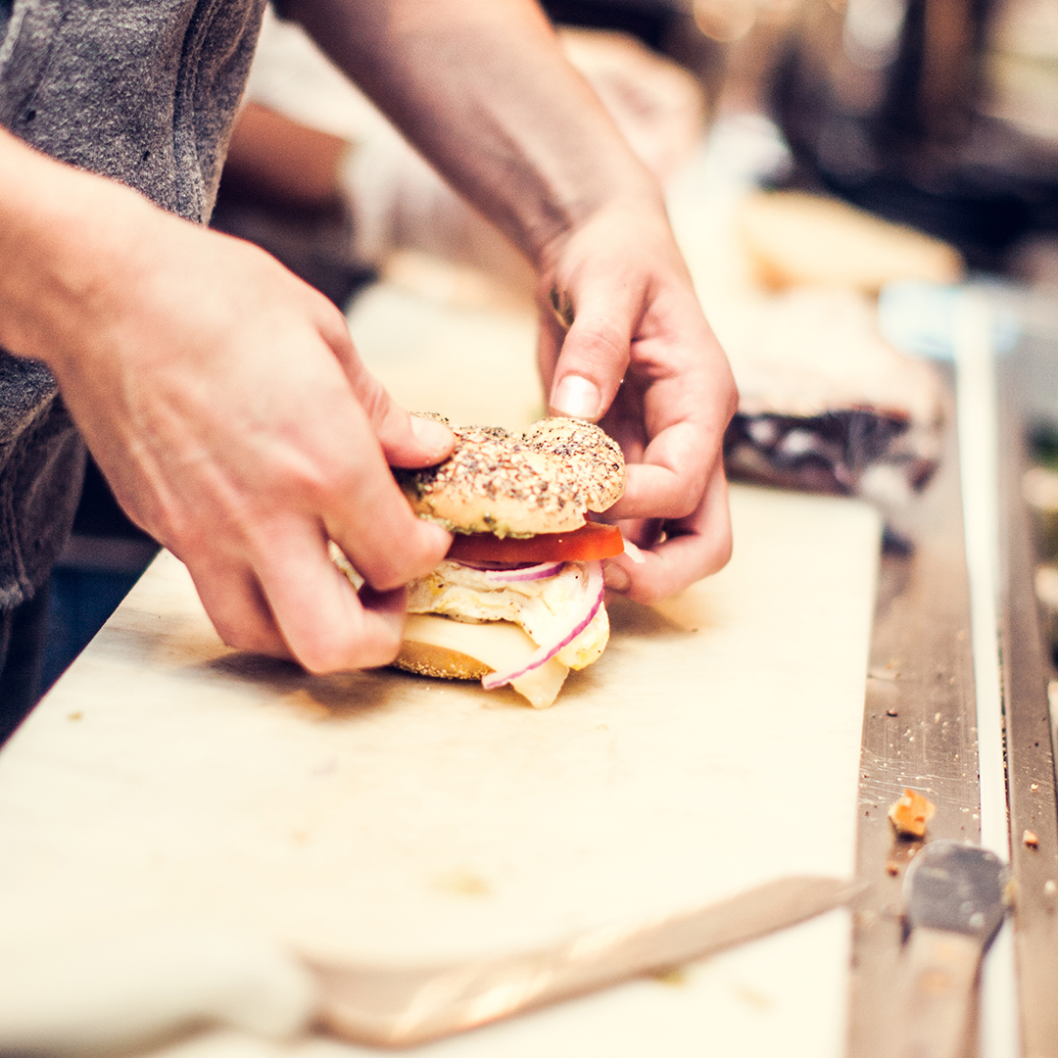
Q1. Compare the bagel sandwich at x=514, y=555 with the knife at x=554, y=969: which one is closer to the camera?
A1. the knife

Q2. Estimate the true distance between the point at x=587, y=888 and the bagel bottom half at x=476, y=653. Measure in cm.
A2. approximately 11.1 centimetres

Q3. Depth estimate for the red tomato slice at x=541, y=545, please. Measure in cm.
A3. approximately 54.2 centimetres

